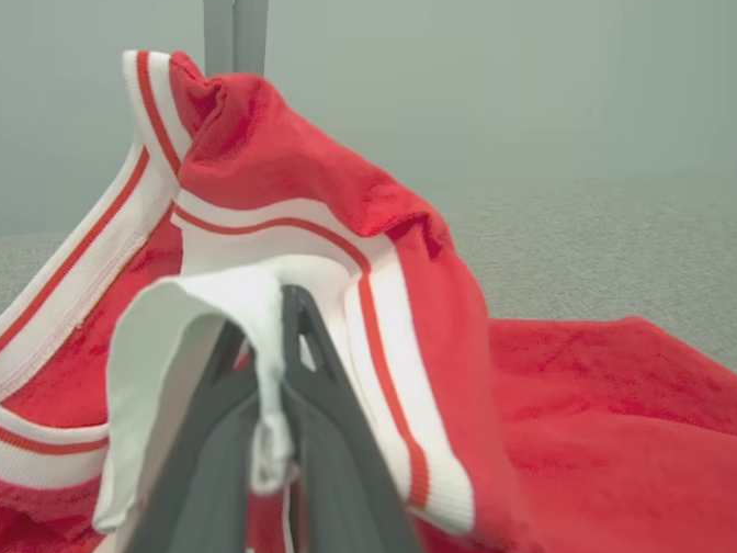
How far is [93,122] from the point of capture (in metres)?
0.54

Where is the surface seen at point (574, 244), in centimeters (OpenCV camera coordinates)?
(12.7, -2.1, 37.1)

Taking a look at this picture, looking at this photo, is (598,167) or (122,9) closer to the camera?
(122,9)

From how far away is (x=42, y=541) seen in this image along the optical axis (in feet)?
0.46

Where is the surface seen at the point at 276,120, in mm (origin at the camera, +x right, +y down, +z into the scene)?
(-25, -44, 148)

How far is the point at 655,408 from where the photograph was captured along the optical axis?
0.770ft

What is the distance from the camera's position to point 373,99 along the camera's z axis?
0.69 m

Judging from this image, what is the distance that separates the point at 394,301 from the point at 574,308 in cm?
19.4

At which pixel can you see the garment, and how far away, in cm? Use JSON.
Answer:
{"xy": [652, 489], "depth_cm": 19.9}

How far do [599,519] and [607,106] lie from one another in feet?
2.67

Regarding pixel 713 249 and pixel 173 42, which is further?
pixel 173 42

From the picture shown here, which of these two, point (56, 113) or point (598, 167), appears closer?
point (56, 113)

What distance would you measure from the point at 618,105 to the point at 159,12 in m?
0.69

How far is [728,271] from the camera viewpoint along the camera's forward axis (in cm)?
37.4

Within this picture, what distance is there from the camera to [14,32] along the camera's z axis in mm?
457

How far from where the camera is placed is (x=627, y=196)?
1.535 feet

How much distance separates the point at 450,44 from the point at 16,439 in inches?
27.13

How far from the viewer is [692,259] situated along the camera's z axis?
378mm
